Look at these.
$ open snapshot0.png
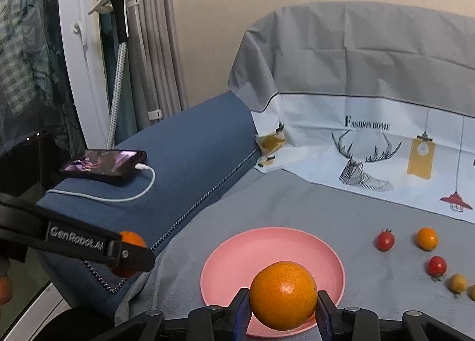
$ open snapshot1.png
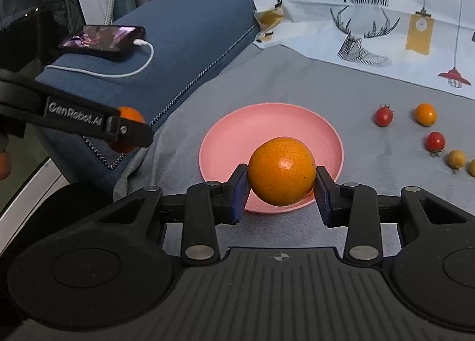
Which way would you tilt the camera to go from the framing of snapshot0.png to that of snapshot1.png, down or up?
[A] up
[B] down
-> [B]
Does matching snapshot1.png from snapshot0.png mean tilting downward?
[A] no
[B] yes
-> [B]
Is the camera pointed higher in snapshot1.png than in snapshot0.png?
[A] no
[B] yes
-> [A]
